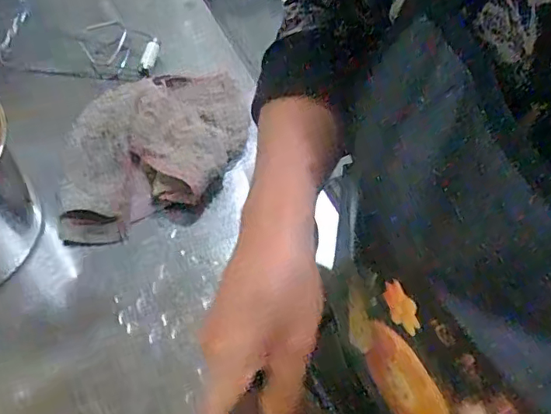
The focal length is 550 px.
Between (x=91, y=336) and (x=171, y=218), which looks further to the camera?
(x=171, y=218)

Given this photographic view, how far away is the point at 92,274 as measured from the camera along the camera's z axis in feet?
1.70

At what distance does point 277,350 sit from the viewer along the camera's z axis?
0.28 metres

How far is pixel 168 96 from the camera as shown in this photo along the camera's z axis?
60.6 centimetres

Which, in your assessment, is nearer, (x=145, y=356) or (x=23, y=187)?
(x=145, y=356)

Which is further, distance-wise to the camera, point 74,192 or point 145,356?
point 74,192

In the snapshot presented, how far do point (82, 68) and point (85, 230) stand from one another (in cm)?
26.9

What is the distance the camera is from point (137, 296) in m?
0.50

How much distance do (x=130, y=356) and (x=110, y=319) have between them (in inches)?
1.62

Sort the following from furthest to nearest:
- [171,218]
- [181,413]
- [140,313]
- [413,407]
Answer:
[171,218], [140,313], [181,413], [413,407]

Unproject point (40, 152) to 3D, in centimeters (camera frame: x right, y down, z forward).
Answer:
(-24.0, -5.5, 55.9)

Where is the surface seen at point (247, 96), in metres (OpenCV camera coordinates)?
(-0.033, -0.131, 0.651)

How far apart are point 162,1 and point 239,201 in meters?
0.66

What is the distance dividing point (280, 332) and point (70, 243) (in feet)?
1.08

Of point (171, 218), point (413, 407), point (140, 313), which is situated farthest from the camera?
point (171, 218)

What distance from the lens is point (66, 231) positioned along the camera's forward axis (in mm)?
534

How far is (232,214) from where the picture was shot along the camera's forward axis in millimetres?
556

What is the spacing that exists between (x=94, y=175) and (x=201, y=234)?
13.0 centimetres

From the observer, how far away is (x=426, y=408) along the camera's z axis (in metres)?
0.30

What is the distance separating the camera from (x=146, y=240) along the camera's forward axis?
53.3 cm

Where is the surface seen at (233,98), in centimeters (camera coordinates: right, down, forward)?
(-4.9, -12.7, 64.2)

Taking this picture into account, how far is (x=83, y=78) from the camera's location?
71.0cm

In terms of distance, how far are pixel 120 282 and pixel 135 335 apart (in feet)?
0.19
